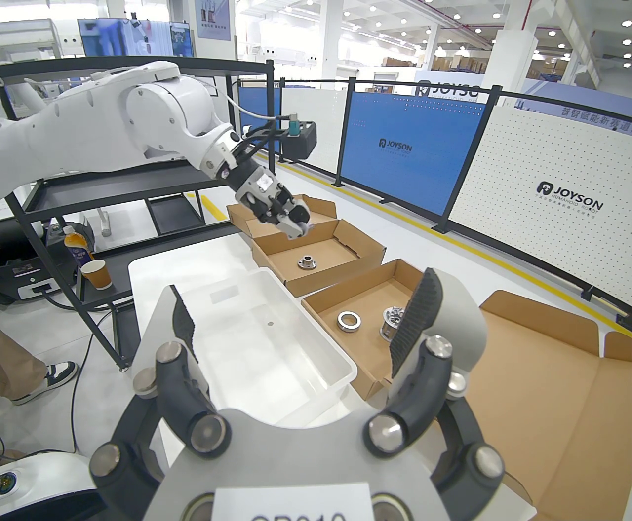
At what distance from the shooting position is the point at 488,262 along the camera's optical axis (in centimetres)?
159.8

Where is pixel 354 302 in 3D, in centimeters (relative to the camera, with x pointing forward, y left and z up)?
(55.4, -10.1, -10.5)

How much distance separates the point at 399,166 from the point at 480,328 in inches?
89.62

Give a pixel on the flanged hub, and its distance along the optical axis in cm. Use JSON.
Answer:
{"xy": [307, 261], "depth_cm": 65.2}

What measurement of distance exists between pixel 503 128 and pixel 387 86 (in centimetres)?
102.6

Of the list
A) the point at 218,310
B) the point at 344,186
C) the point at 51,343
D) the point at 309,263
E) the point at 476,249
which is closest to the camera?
the point at 218,310

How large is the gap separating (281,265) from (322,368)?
1.032 ft

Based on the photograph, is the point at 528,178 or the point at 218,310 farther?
the point at 528,178

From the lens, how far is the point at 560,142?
1.219 metres

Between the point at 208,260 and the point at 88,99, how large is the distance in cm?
43.2

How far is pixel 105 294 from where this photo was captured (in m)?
0.772

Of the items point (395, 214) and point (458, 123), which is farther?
point (395, 214)

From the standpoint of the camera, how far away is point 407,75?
4128mm

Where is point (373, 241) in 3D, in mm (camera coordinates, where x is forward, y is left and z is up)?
(693, -184, 47)

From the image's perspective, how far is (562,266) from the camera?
1447 mm

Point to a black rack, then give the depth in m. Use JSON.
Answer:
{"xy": [98, 197], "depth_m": 0.661}

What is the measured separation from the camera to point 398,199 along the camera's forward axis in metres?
2.185

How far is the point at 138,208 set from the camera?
6.611 feet

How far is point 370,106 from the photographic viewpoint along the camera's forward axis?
207.3 cm
